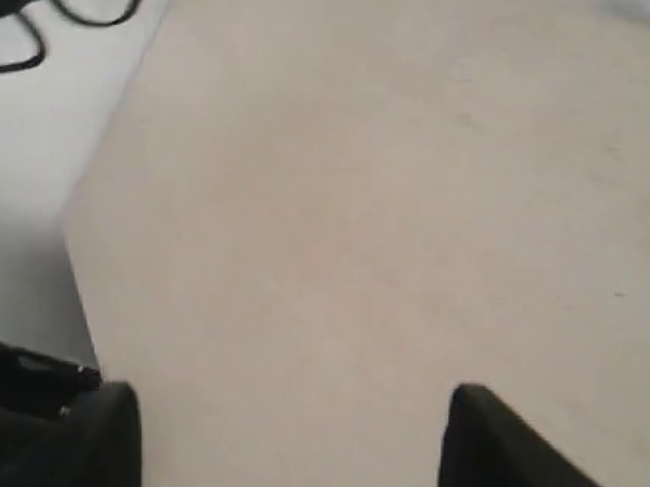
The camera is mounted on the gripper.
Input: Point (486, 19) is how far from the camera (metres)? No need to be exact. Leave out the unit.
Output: 0.41
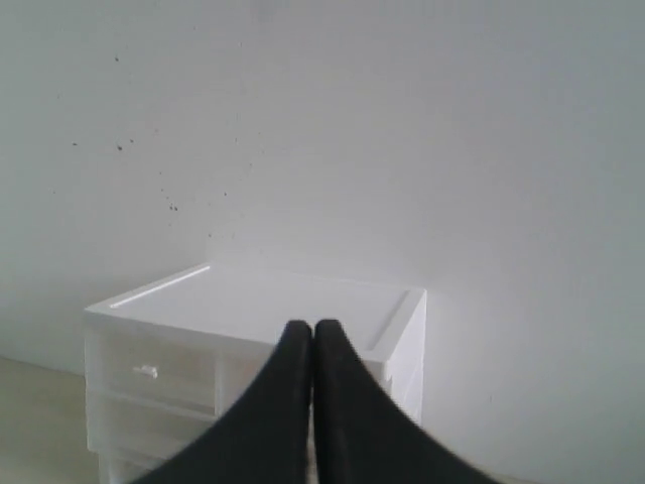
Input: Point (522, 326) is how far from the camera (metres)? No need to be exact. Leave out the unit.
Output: 0.64
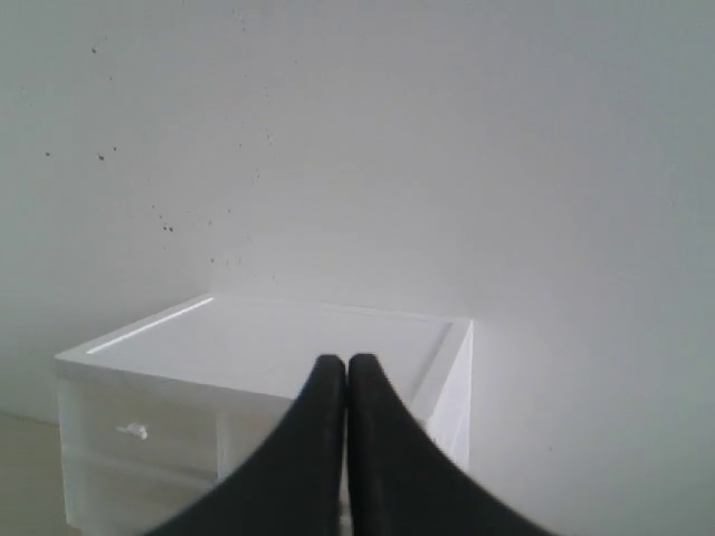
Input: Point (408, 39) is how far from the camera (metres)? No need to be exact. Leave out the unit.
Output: 0.59
